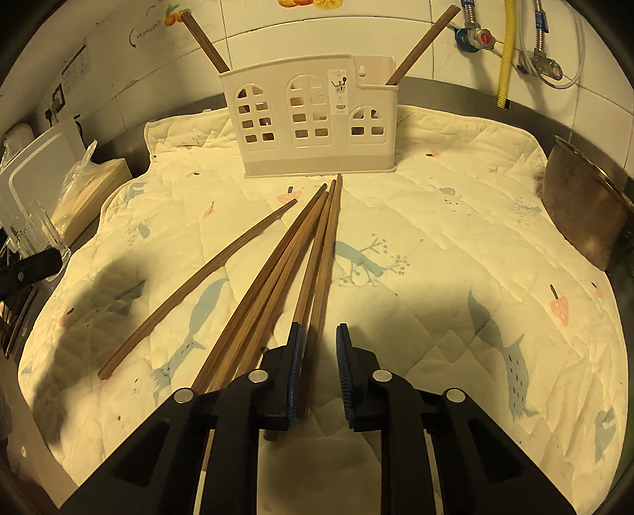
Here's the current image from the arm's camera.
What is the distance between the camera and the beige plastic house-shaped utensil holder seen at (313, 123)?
23 centimetres.
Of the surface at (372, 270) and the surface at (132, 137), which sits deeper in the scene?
The surface at (132, 137).
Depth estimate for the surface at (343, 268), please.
17 centimetres.
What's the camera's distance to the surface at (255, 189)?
27 centimetres.
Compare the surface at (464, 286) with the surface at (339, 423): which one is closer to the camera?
The surface at (339, 423).
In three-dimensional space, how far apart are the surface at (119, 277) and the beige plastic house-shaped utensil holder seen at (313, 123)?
26 centimetres.
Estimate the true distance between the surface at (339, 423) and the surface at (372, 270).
10 centimetres.
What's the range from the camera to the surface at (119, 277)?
19 centimetres.
